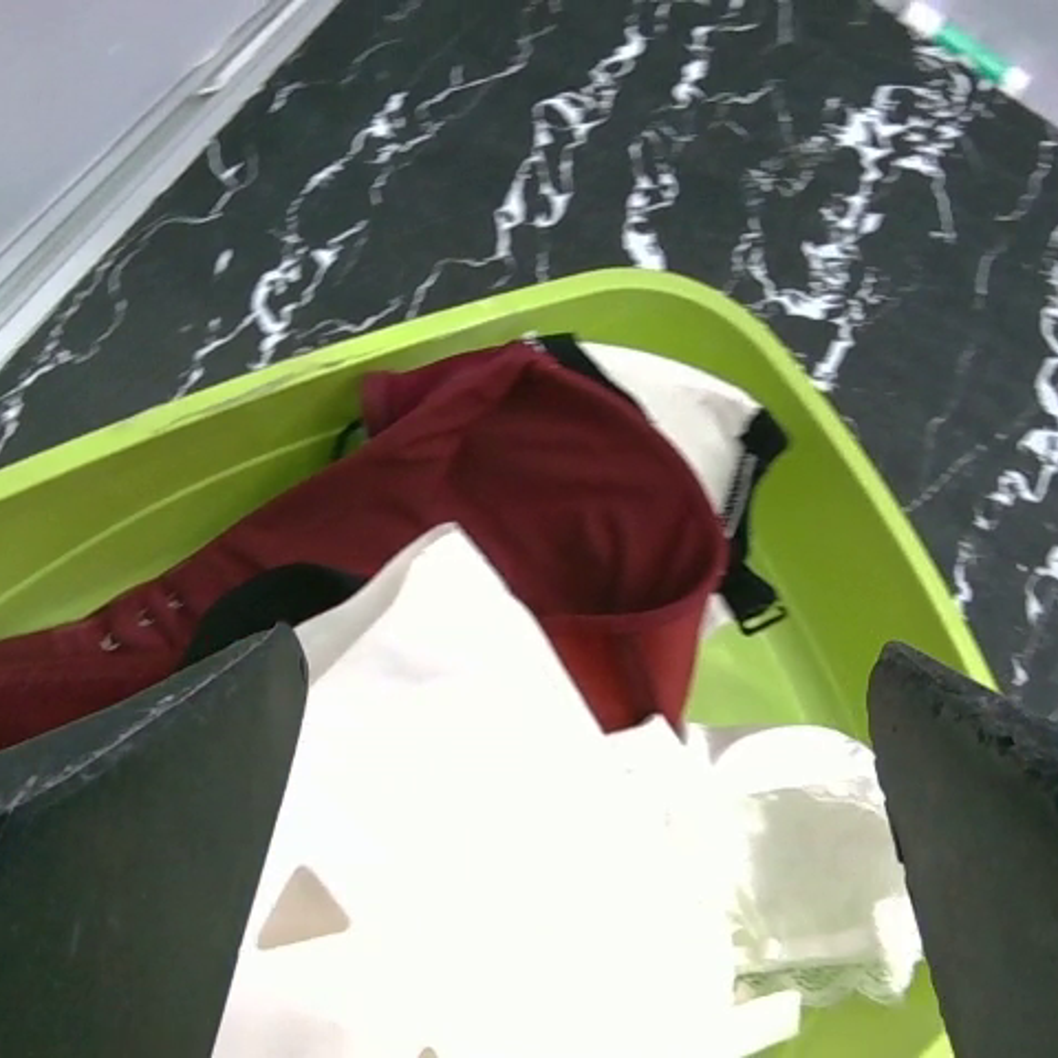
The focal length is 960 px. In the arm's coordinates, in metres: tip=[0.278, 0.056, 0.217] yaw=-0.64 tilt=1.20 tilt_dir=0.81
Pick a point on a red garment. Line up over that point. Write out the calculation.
Red garment: at (510, 450)
Spot straight below the gripper: (492, 715)
Offset right in the picture ≈ 0.013 m
Offset up in the picture ≈ 0.090 m
Picture right, in the arm's axes = (cos(yaw), sin(yaw)) = (cos(-0.64), sin(-0.64)) = (0.802, -0.597)
Picture up, in the arm's axes = (-sin(yaw), cos(yaw)) = (0.597, 0.802)
Move = offset right * picture right + offset up * picture up = 0.013 * (0.802, -0.597) + 0.090 * (0.597, 0.802) = (0.064, 0.064) m
Goal = tip + move = (0.278, 0.056) + (0.064, 0.064) = (0.342, 0.120) m
Length of the move = sqrt(0.064^2 + 0.064^2) = 0.091 m
Lined up before moving (within 0.02 m)? 0.091 >= 0.02, so no
